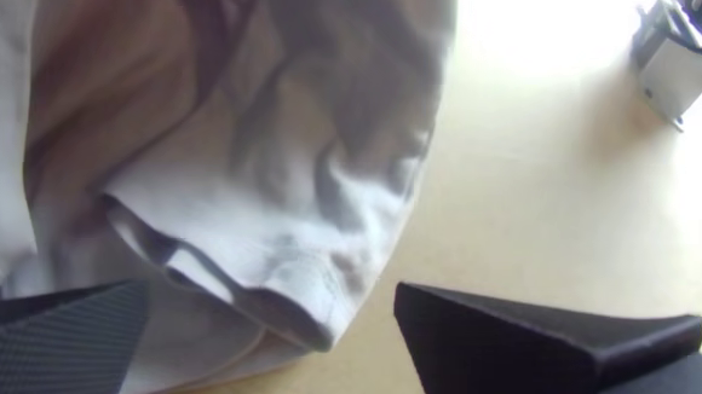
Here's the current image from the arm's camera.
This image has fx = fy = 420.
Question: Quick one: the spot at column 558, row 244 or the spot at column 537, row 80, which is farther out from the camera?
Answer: The farther one is the spot at column 537, row 80.

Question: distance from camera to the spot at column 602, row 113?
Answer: Its depth is about 9.6 inches.

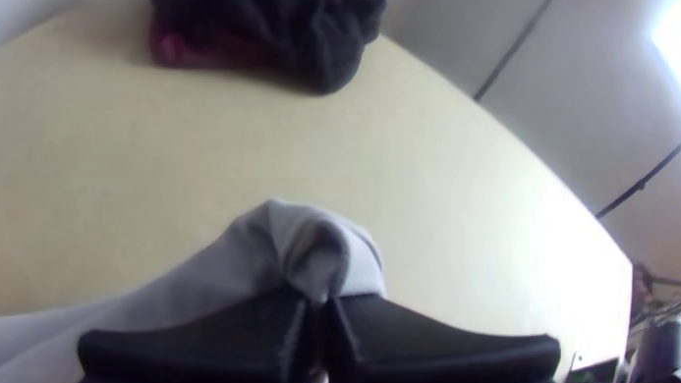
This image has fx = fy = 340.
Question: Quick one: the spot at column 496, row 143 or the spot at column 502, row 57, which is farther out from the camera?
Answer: The farther one is the spot at column 502, row 57.

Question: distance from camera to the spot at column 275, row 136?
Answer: Its depth is about 10.0 inches.

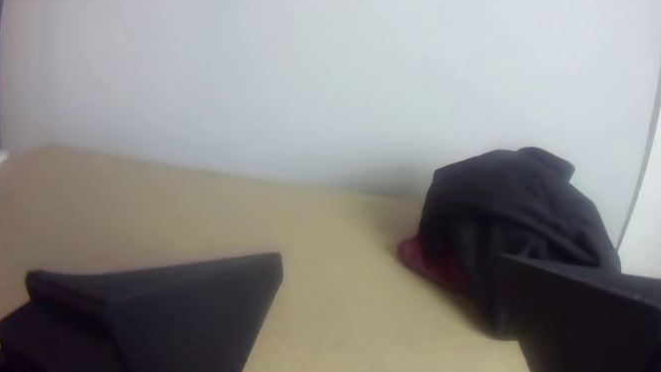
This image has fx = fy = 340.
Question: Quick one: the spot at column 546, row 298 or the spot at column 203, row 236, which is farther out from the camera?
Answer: The farther one is the spot at column 203, row 236.

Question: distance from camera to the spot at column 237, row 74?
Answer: Its depth is about 26.7 inches.

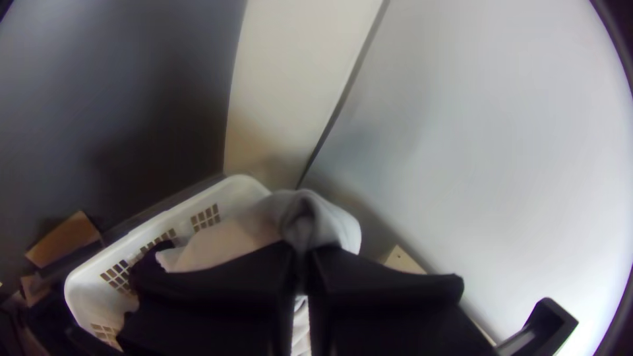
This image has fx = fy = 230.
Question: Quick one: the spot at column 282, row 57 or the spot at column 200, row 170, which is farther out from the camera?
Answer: The farther one is the spot at column 200, row 170.

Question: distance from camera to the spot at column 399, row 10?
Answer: Its depth is about 15.2 inches.

